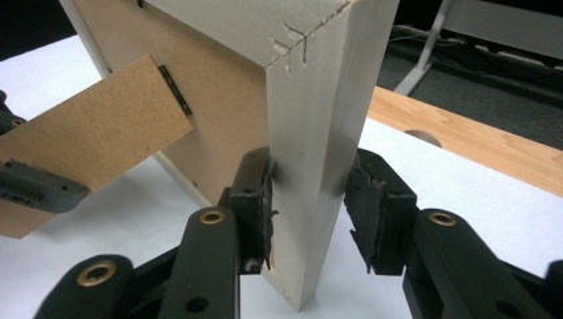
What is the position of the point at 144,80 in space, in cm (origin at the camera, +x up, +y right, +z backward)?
(4.6, -7.9, -16.7)

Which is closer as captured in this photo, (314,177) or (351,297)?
(314,177)

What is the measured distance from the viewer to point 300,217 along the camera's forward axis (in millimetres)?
99

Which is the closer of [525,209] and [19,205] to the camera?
[19,205]

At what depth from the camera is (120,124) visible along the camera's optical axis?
0.173 meters

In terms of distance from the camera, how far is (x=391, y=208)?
0.073 metres

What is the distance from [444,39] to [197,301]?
6.798 ft

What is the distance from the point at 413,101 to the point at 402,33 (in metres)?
1.644

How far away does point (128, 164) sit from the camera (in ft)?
0.601

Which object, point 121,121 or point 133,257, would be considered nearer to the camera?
point 121,121

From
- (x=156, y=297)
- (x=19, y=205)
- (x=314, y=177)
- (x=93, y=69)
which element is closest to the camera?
(x=156, y=297)

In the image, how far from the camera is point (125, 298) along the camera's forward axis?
0.052 metres

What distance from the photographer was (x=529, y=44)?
49.24 inches

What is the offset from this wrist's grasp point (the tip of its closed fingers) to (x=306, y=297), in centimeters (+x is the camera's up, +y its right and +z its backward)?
(-8.3, 0.7, -7.4)

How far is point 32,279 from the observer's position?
21.1 cm

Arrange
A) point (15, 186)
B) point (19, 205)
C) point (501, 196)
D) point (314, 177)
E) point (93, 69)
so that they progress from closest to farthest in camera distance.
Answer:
point (314, 177) < point (15, 186) < point (19, 205) < point (501, 196) < point (93, 69)

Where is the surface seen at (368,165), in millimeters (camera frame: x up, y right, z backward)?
(-2, 27, -89)

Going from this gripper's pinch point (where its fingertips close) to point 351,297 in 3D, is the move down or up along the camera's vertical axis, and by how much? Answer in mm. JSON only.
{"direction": "down", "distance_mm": 92}

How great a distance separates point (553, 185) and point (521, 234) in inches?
4.26

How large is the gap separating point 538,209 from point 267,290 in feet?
0.825

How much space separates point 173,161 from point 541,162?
39.6 centimetres

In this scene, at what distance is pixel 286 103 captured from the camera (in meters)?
0.074

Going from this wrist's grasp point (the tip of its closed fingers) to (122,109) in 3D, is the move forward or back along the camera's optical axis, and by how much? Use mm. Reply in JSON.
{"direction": "forward", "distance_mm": 57}

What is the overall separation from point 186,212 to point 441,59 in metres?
1.788

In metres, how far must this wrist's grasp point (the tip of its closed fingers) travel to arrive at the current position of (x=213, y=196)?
0.134

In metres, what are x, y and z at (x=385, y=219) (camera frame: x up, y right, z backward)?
(-0.016, 0.027, -0.074)

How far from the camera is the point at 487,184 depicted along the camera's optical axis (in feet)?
0.908
